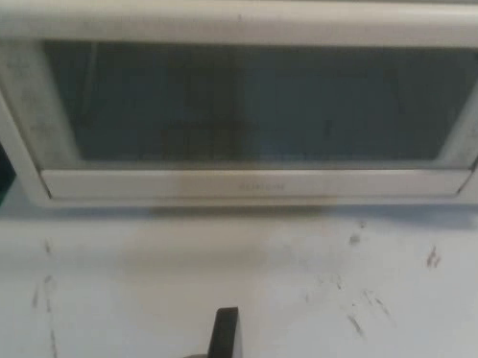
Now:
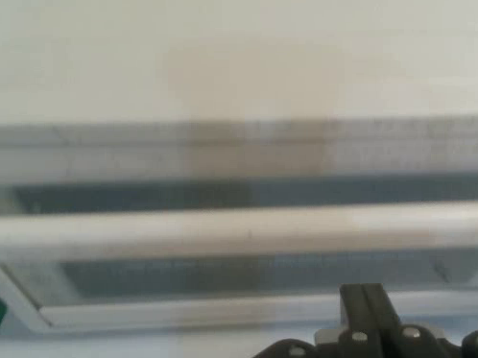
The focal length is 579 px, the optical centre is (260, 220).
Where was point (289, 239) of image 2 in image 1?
[274, 27]
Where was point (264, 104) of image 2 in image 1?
out of view
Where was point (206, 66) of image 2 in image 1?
out of view
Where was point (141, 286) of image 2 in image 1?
[136, 159]
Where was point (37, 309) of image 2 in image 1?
[38, 171]
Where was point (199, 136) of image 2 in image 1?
out of view
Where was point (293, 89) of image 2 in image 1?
out of view
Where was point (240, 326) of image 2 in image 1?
[227, 213]
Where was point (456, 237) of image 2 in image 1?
[418, 35]
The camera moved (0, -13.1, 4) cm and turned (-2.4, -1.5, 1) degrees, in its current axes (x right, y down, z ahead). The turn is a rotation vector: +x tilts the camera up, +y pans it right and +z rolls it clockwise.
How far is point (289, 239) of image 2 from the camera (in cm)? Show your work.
In image 1: (274, 27)
Lens distortion: small
Without the rotation = (274, 27) rotated by (2.4, 1.5, -1) degrees = (286, -1)
Disparity in y = -1 − 239 = -240 px
Pixels from centre = -1 − 220 = -221 px
Depth = (focal length × move down − pixels from centre × move ahead) ÷ disparity = (579 × (-13.1) − (-221) × 4) ÷ (-240) = (-7584.9 − (-884)) ÷ (-240) = -6700.9 ÷ (-240) = 27.9 cm
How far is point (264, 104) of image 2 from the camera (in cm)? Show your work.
In image 1: out of view, so can't triangulate
Depth by eye ≈ 28.8 cm
